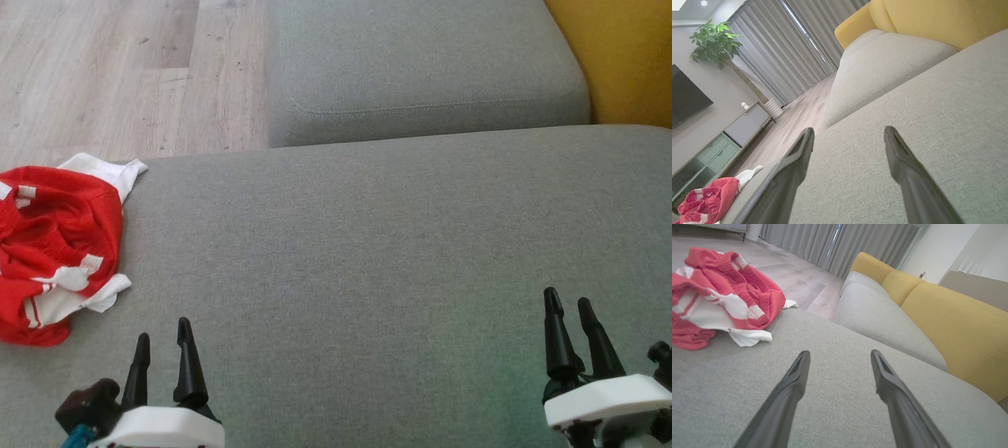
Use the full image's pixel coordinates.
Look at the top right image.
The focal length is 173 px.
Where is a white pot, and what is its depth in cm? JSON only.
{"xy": [774, 107], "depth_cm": 338.5}
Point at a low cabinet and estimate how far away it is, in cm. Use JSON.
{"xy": [738, 132], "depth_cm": 237.6}
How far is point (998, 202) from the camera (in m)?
0.144
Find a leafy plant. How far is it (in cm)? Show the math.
Pixel: (715, 44)
Endpoints: (694, 61), (730, 31)
Apparent span = sqrt((730 - 694)^2 + (61 - 31)^2) = 47 px
Actual span: about 76.8 cm
Distance from the camera = focal length * actual span / apparent span = 173 * 76.8 / 47 = 282.7 cm
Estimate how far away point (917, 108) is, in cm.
30.3
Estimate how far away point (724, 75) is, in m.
3.098
